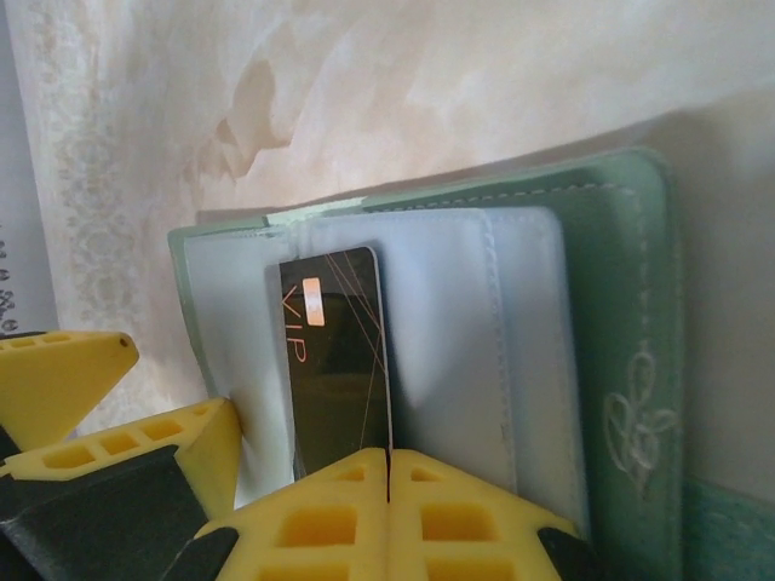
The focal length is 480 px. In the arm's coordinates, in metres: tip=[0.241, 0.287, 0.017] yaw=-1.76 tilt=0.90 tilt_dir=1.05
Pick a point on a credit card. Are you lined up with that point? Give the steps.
Credit card: pixel (337, 364)
Going straight down, the gripper lands at: (421, 461)
Gap right in the image ≈ -0.022 m
Gap up in the image ≈ 0.016 m
Image right, in the arm's axes = (cos(yaw), sin(yaw)) = (cos(-1.76), sin(-1.76)) = (-0.188, -0.982)
Image up, in the arm's axes = (-sin(yaw), cos(yaw)) = (0.982, -0.188)
Move = gap right × image right + gap up × image up = -0.022 × (-0.188, -0.982) + 0.016 × (0.982, -0.188) = (0.020, 0.019) m
New position = tip + move = (0.241, 0.287) + (0.020, 0.019) = (0.261, 0.306) m
Length of the move = √(0.020² + 0.019²) = 0.028 m
Lined up (within 0.02 m)? 0.028 ≥ 0.02, so no
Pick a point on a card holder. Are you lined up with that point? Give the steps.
Card holder: pixel (618, 279)
Going straight down, the gripper lands at: (421, 461)
Gap right in the image ≈ 0.037 m
Gap up in the image ≈ 0.043 m
Image right, in the arm's axes = (cos(yaw), sin(yaw)) = (cos(-1.76), sin(-1.76)) = (-0.188, -0.982)
Image up, in the arm's axes = (-sin(yaw), cos(yaw)) = (0.982, -0.188)
Move = gap right × image right + gap up × image up = 0.037 × (-0.188, -0.982) + 0.043 × (0.982, -0.188) = (0.035, -0.044) m
New position = tip + move = (0.241, 0.287) + (0.035, -0.044) = (0.276, 0.243) m
Length of the move = √(0.035² + (-0.044)²) = 0.056 m
Lined up (within 0.02 m)? 0.056 ≥ 0.02, so no
